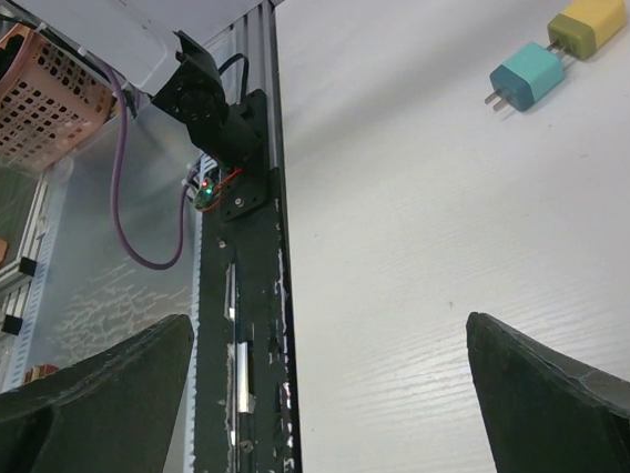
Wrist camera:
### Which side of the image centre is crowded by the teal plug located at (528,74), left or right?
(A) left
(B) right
B

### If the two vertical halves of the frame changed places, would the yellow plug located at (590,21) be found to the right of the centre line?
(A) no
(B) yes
A

